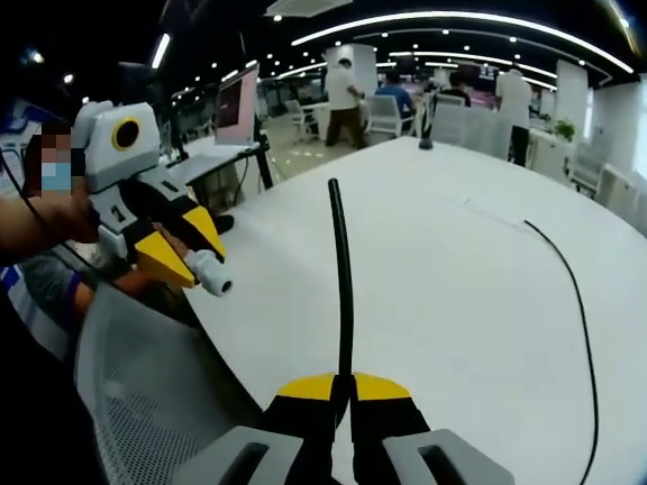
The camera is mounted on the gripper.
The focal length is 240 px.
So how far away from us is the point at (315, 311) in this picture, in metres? 0.326
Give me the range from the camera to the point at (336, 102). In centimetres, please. 307.4
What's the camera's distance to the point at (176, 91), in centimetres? 390.3
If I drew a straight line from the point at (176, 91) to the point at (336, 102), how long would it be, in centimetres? 398.7
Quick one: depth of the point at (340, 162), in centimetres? 84.4
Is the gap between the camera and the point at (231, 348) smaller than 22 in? yes
